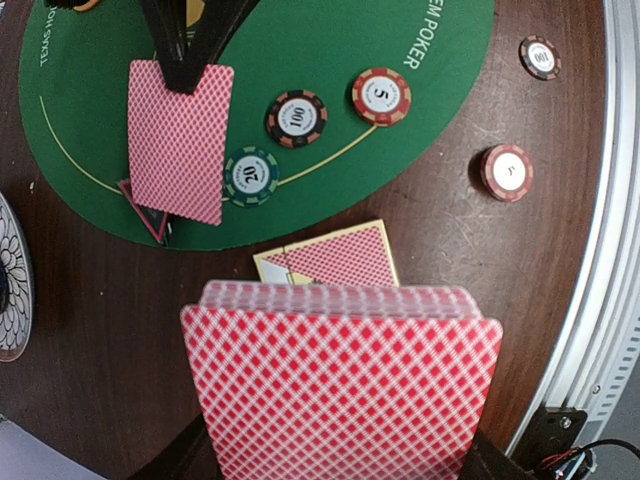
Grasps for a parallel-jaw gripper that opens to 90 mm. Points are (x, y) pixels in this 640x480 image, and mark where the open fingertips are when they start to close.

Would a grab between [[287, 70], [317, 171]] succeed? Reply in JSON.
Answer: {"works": true}

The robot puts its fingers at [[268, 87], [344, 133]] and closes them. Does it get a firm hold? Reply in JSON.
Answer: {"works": true}

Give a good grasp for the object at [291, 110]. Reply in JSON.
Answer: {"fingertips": [[262, 108], [335, 133]]}

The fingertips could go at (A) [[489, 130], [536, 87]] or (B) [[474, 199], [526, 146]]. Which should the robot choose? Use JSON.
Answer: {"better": "B", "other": "misses"}

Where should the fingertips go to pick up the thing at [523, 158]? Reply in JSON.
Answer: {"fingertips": [[495, 131], [507, 214]]}

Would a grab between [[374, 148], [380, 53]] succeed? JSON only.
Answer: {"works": true}

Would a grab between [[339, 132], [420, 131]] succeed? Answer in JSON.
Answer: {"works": false, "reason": "slips"}

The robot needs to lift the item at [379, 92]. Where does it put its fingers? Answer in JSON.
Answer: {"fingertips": [[339, 84], [421, 115]]}

